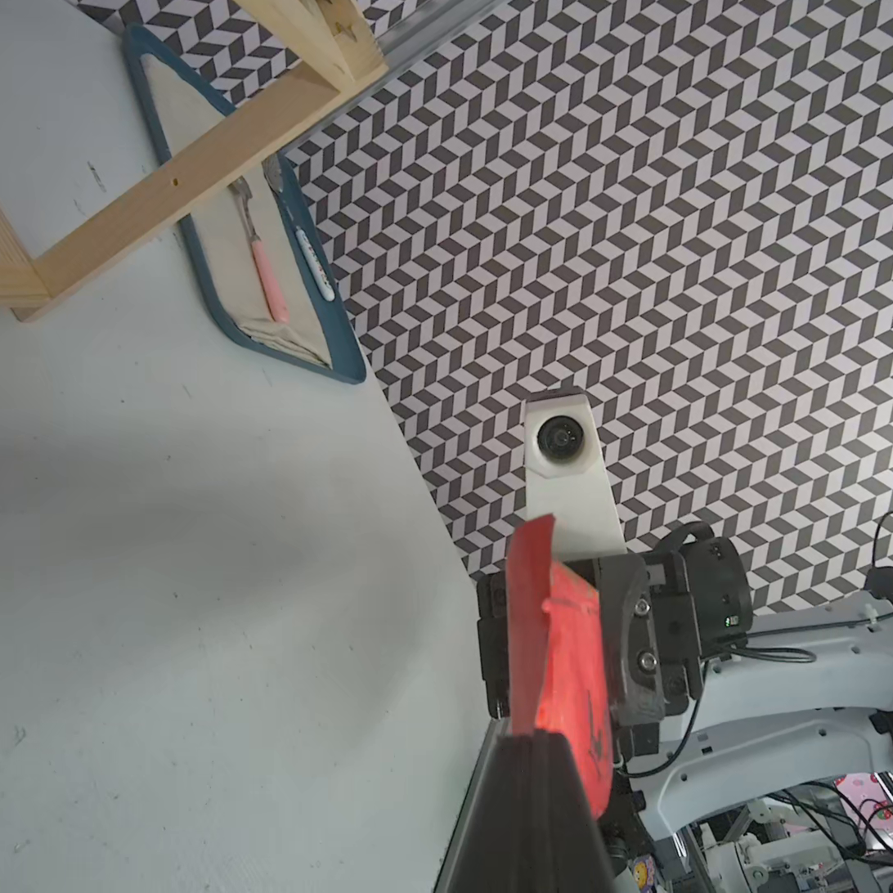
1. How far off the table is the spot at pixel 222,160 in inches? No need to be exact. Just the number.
6
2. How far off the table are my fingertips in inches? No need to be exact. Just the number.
9
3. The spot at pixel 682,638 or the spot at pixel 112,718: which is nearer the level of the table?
spot at pixel 112,718
